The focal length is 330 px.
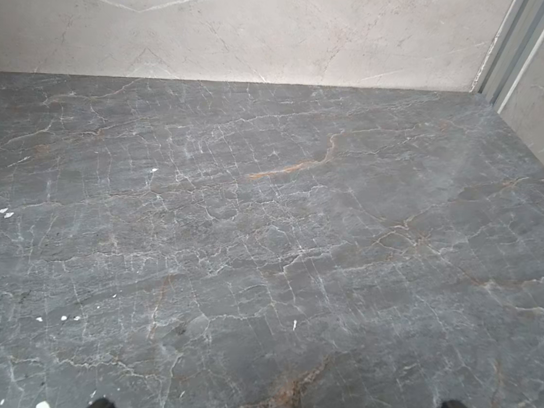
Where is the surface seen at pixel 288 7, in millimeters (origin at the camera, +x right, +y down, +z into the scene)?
(18, -209, 387)

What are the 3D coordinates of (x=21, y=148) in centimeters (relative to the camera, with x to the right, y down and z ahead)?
(-22.2, -4.5, 29.8)

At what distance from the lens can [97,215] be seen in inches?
9.78

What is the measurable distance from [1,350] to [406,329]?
23.2cm

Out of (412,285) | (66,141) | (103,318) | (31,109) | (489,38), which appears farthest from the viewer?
(489,38)

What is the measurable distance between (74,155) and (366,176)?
0.852ft

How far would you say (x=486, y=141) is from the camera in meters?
0.345

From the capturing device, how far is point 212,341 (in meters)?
0.186

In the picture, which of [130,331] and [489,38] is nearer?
[130,331]

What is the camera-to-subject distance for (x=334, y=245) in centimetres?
23.9

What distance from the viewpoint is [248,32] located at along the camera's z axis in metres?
0.402

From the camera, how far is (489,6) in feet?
1.288

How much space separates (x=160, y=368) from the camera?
175mm

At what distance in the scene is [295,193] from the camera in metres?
0.276

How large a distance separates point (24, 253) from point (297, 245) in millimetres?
185

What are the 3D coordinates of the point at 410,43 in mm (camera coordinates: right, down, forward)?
(173, -186, 417)

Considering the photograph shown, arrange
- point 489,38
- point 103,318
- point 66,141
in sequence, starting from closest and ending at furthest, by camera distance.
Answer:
1. point 103,318
2. point 66,141
3. point 489,38

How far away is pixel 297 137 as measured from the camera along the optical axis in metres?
0.333

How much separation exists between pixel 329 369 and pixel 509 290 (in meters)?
0.142

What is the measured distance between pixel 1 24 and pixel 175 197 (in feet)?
1.033

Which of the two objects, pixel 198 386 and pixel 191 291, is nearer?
pixel 198 386

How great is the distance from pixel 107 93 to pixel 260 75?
0.182 meters

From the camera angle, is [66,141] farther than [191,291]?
Yes
